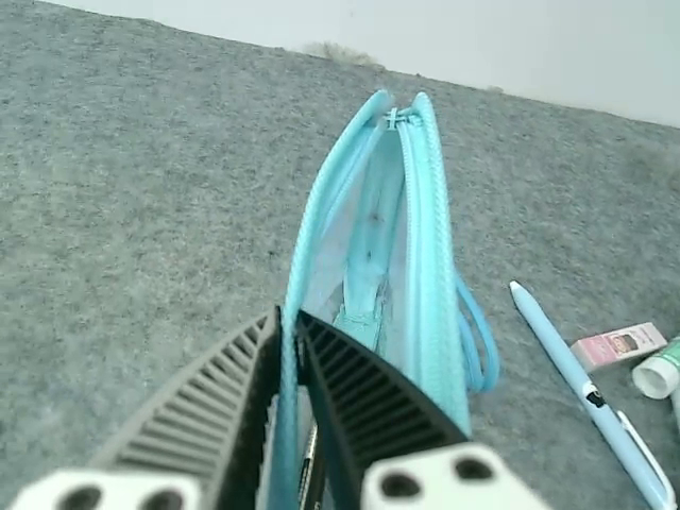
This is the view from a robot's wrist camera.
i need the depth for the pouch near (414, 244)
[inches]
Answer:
5.5 inches
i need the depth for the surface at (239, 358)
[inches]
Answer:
4.3 inches
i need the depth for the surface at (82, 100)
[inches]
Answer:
16.9 inches
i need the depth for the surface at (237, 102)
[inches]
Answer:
18.2 inches
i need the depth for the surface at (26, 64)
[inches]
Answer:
17.5 inches
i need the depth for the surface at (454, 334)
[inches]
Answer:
4.9 inches
